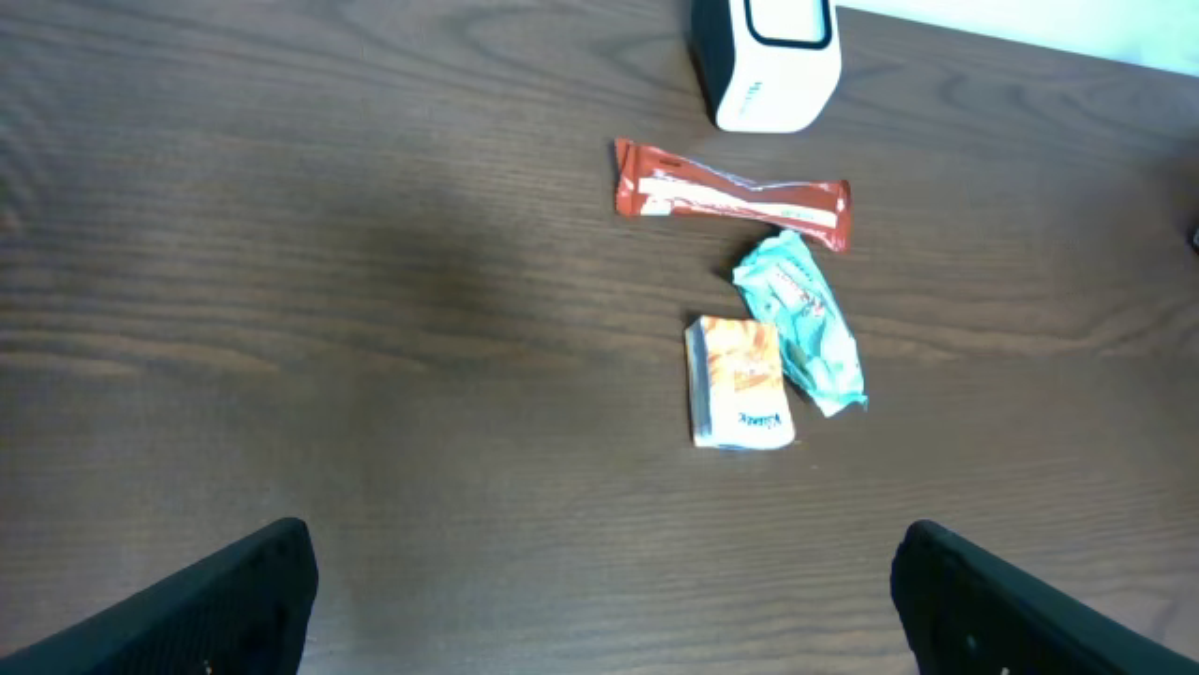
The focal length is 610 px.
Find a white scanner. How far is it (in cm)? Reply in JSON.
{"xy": [763, 40], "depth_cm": 40.3}
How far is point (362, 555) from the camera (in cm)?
28.4
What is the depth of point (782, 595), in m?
0.334
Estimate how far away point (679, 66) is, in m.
0.465
